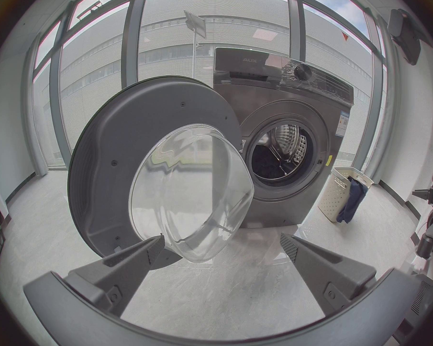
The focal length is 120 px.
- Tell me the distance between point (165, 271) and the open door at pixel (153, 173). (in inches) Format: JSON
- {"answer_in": 22.4}
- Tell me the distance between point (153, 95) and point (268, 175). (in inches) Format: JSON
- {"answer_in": 24.8}
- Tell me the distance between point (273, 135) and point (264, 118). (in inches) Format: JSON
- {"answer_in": 13.4}
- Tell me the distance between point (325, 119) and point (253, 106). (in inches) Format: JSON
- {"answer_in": 12.0}
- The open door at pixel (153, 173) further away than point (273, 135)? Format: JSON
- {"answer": false}
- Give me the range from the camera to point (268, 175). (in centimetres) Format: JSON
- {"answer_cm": 64.0}
